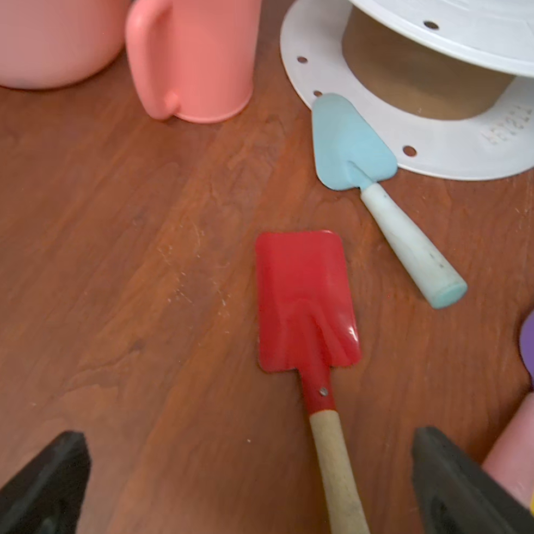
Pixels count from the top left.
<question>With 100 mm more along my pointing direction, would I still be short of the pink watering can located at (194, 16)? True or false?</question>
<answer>True</answer>
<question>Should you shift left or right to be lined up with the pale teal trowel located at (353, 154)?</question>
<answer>Right</answer>
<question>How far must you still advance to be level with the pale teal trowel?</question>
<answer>251 mm</answer>
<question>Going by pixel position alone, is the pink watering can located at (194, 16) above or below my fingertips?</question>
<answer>Above</answer>
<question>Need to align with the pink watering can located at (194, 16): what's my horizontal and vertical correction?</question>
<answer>42 mm to the left; 106 mm up</answer>
